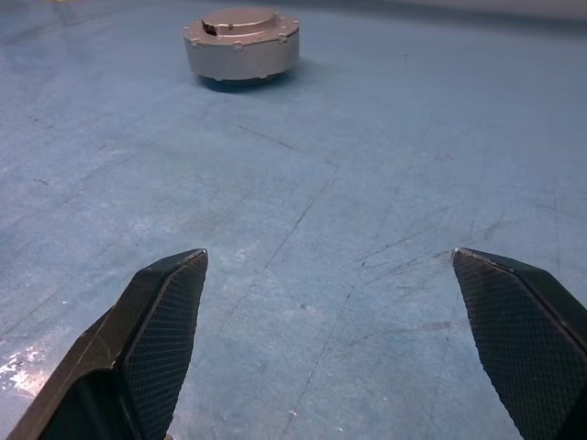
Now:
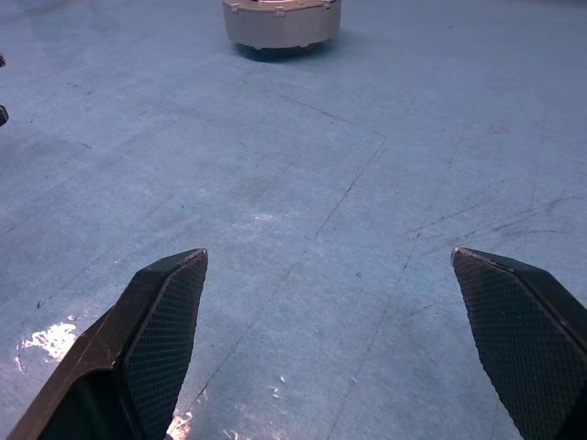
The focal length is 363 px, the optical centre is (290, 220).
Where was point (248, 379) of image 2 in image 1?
[189, 418]
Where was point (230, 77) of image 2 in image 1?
[191, 109]
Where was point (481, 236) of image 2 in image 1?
[423, 263]
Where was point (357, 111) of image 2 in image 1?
[312, 141]
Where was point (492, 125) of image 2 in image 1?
[439, 152]
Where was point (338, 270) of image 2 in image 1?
[284, 303]
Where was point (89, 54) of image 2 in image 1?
[52, 87]
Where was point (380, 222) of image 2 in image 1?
[327, 252]
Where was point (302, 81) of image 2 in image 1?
[260, 111]
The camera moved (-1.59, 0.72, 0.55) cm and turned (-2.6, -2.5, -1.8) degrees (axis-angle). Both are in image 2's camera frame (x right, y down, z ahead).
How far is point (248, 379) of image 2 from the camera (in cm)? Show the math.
Same point in image 1: (189, 418)
Lens distortion: small
Corrected for the turn = (189, 418) rotated by (2.6, 2.5, 1.8) degrees = (202, 392)
Parallax in x = 202 - 248 = -46 px
Pixels from centre = 202 - 290 = -88 px
Depth = (focal length * move right - pixels from centre * move ahead) / parallax = (363 * (-1.59) - (-88) * 0.55) / (-46) = (-577.17 - (-48.4)) / (-46) = -528.77 / (-46) = 11.5 cm
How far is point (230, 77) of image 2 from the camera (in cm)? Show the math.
Same point in image 1: (191, 109)
Lens distortion: small
Corrected for the turn = (191, 109) rotated by (2.6, 2.5, 1.8) degrees = (210, 89)
Parallax in x = 210 - 230 = -20 px
Pixels from centre = 210 - 290 = -80 px
Depth = (focal length * move right - pixels from centre * move ahead) / parallax = (363 * (-1.59) - (-80) * 0.55) / (-20) = (-577.17 - (-44)) / (-20) = -533.17 / (-20) = 26.7 cm
